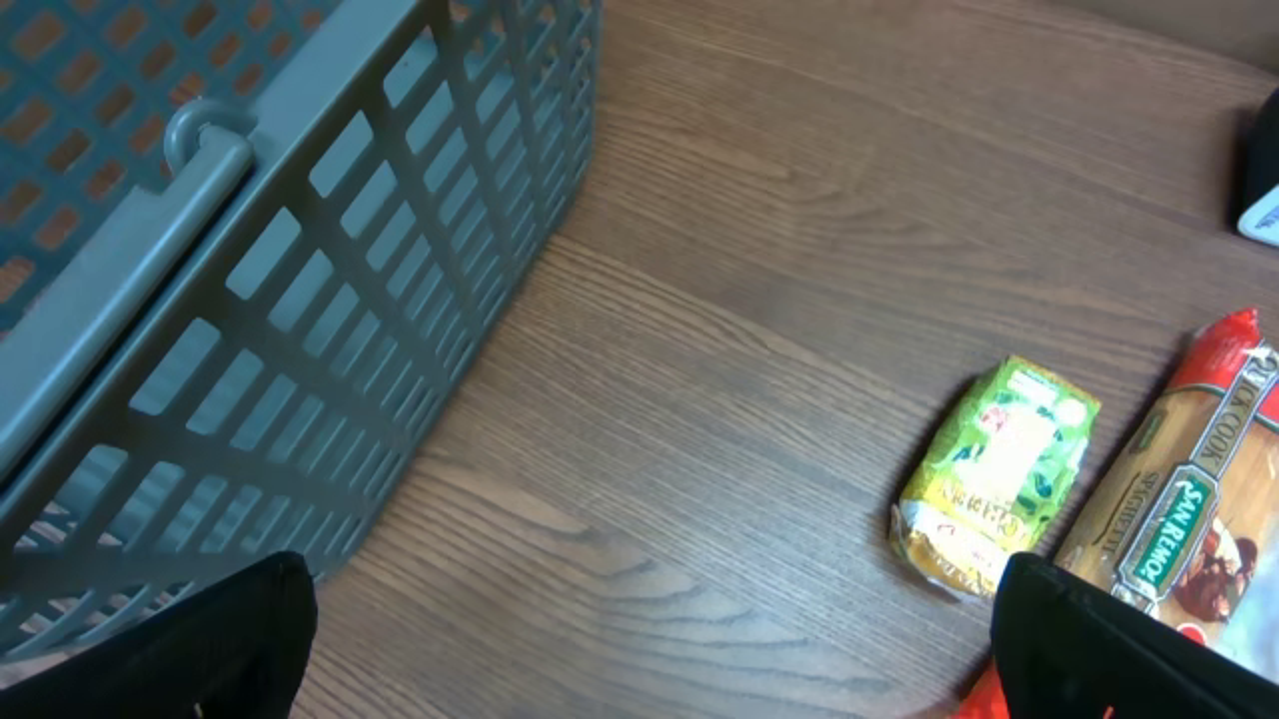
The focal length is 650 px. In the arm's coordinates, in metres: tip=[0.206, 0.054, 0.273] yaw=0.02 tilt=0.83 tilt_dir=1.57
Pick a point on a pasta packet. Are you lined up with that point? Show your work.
Pasta packet: at (974, 510)
Where the gripper would land, going straight down: (626, 609)
Offset right in the image ~ 0.184 m
Offset up in the image ~ 0.049 m
Image right, in the arm's axes = (cos(yaw), sin(yaw)) = (cos(0.02), sin(0.02)) = (1.000, 0.020)
Image up, in the arm's axes = (-sin(yaw), cos(yaw)) = (-0.020, 1.000)
Move = offset right * image right + offset up * image up = 0.184 * (1.000, 0.020) + 0.049 * (-0.020, 1.000) = (0.183, 0.053) m
New position = tip + move = (0.206, 0.054) + (0.183, 0.053) = (0.389, 0.107) m
Distance to move = sqrt(0.183**2 + 0.053**2) = 0.191 m
Lined up (within 0.02 m)? 0.191 >= 0.02, so no
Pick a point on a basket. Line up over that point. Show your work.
Basket: at (242, 346)
Where the gripper would land, going straight down: (626, 609)
Offset right in the image ~ -0.115 m
Offset up in the image ~ 0.069 m
Image right, in the arm's axes = (cos(yaw), sin(yaw)) = (cos(0.02), sin(0.02)) = (1.000, 0.020)
Image up, in the arm's axes = (-sin(yaw), cos(yaw)) = (-0.020, 1.000)
Move = offset right * image right + offset up * image up = -0.115 * (1.000, 0.020) + 0.069 * (-0.020, 1.000) = (-0.116, 0.067) m
New position = tip + move = (0.206, 0.054) + (-0.116, 0.067) = (0.090, 0.121) m
Distance to move = sqrt((-0.116)**2 + 0.067**2) = 0.134 m
Already lined up (within 0.02 m)? 0.134 >= 0.02, so no
